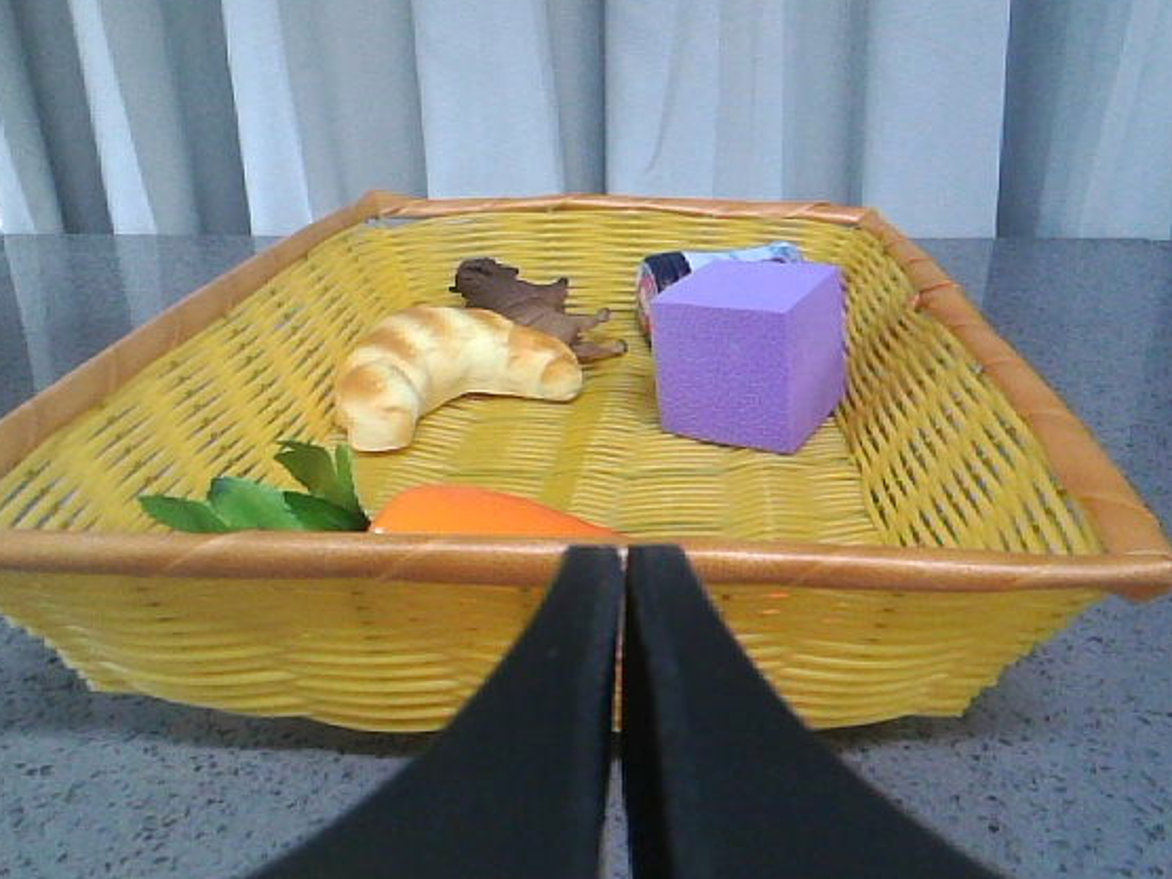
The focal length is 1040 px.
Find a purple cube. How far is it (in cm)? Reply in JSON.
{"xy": [745, 353], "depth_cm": 39.1}
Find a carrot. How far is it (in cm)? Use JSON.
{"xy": [481, 511], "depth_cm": 28.3}
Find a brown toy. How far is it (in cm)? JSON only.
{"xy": [528, 302], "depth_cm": 49.0}
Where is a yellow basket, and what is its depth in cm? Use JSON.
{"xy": [460, 629], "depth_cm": 22.0}
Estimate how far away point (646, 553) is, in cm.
10.7
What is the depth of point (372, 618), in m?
0.218
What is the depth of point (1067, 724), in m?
0.273
